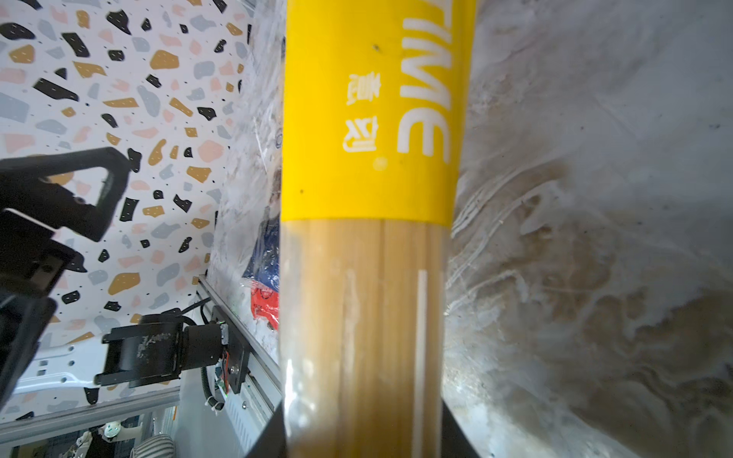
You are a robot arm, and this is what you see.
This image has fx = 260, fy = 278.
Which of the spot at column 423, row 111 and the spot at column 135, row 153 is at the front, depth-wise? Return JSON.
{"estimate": "spot at column 423, row 111"}
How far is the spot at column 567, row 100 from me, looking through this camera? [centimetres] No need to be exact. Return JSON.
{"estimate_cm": 14}
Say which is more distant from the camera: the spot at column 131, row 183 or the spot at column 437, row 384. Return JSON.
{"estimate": "spot at column 131, row 183"}
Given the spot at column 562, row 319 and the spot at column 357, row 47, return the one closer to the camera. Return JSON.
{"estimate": "spot at column 357, row 47"}
